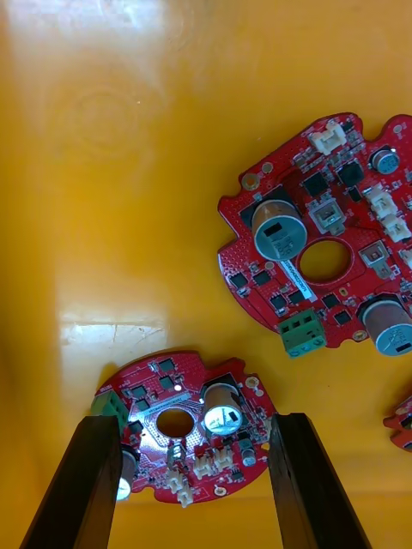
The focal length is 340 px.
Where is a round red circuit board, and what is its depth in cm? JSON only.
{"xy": [184, 429], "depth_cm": 16.7}
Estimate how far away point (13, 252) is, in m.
0.12
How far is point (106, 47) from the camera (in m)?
0.10
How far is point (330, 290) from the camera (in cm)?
13.3
